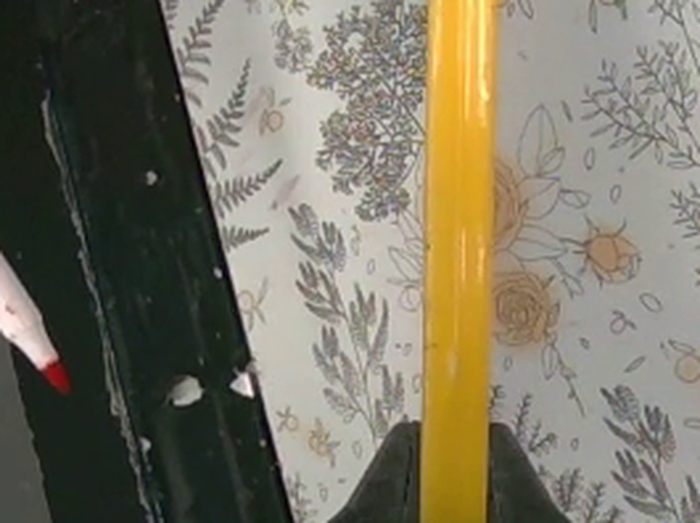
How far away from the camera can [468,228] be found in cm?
9.2

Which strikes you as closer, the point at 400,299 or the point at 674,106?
the point at 674,106

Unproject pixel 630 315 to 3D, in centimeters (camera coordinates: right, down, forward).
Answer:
(9.7, 1.9, 35.0)

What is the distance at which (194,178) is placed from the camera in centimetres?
43.8

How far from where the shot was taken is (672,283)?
0.343 m

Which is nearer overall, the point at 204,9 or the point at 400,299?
the point at 400,299

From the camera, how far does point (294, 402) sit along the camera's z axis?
0.414 m

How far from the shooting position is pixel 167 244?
445mm

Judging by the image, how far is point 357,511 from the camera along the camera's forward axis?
106 mm

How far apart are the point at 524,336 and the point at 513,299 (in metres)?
0.014

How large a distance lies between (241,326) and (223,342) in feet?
0.036

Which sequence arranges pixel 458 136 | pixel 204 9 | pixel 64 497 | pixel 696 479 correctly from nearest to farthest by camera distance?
1. pixel 458 136
2. pixel 696 479
3. pixel 204 9
4. pixel 64 497

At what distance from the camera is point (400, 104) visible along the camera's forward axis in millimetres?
393

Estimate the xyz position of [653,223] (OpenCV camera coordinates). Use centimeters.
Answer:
(10.4, -1.3, 34.6)

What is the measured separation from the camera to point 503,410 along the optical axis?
0.371 m

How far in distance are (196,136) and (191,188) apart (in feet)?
0.071

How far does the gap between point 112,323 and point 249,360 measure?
0.071 metres

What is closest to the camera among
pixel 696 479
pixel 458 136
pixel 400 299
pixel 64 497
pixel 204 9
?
pixel 458 136

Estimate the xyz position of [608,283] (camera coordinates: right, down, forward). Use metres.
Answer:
(0.090, 0.008, 0.354)

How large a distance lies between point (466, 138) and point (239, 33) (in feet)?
1.152

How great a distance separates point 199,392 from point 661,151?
211mm

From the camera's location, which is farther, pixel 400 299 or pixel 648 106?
pixel 400 299

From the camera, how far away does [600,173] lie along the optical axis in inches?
14.00
